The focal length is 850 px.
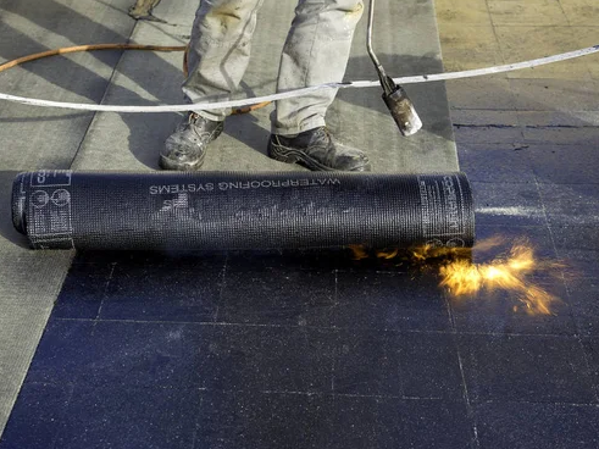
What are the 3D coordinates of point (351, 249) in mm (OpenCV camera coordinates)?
(199, 95, 3217)

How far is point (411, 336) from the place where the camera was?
2.87 meters

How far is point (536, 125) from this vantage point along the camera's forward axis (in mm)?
4004

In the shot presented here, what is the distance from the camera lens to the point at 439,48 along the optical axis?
4578 millimetres

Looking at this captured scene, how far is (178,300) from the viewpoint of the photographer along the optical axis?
3000 millimetres

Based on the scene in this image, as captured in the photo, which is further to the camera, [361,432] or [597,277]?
[597,277]

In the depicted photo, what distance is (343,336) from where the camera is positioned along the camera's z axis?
2.86 m

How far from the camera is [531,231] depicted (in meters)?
3.33

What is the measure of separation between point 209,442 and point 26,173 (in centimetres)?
129

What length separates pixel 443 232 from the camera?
3.09 meters

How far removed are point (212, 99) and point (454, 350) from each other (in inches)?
62.2

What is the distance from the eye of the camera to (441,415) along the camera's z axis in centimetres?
258

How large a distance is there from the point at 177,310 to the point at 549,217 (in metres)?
1.53

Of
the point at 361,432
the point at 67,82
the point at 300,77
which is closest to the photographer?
the point at 361,432

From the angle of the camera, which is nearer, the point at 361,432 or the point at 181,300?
the point at 361,432

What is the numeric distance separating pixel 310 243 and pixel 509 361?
82 cm

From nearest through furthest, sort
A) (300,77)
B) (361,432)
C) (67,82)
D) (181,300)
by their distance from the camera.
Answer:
(361,432) → (181,300) → (300,77) → (67,82)

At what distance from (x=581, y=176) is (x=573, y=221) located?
1.14 ft

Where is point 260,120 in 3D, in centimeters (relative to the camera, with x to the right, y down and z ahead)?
(-18, -49, 398)

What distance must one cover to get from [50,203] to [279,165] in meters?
1.04

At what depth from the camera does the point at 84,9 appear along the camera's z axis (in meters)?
4.97

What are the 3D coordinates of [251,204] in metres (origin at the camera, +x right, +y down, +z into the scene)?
(-0.17, -0.07, 3.09)

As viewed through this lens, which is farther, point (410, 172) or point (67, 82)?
point (67, 82)
